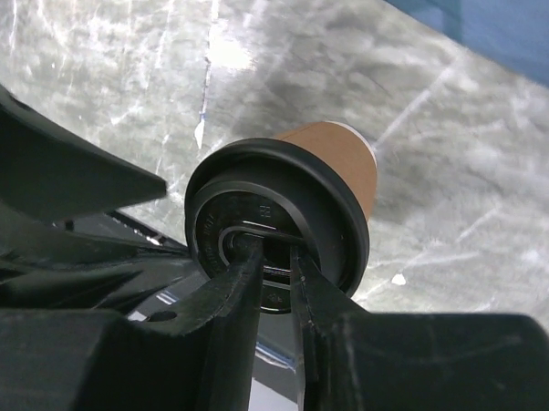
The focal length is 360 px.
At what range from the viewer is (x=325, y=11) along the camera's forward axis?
193 mm

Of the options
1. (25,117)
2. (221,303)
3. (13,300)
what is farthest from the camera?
(25,117)

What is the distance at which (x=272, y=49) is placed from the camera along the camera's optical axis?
21.6 centimetres

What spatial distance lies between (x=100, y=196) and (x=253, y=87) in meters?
0.11

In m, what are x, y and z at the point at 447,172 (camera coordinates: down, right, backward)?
(-0.019, 0.100, -0.202)

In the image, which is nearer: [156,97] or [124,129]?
[156,97]

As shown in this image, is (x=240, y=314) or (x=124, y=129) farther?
(x=124, y=129)

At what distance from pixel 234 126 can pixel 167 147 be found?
6.9cm

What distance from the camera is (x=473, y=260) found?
21.8 centimetres

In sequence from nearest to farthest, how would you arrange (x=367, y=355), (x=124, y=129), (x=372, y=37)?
1. (x=367, y=355)
2. (x=372, y=37)
3. (x=124, y=129)

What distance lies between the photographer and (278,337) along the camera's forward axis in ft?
1.09

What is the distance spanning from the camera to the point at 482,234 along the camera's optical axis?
20.8 centimetres

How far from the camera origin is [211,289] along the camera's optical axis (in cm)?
9.4

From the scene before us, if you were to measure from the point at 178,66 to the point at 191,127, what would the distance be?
0.04 meters

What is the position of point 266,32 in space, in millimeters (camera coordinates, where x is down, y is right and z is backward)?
(-103, -4, -212)

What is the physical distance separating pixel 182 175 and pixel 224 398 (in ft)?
0.79

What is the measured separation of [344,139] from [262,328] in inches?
8.53

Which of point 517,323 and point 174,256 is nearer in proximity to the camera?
point 517,323

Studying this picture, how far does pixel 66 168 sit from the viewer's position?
0.17m

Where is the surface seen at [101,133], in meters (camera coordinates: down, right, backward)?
(-0.063, -0.150, -0.316)

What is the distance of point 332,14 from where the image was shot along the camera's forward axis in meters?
0.19

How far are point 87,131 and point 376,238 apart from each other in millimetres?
265

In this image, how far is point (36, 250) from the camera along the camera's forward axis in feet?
0.34
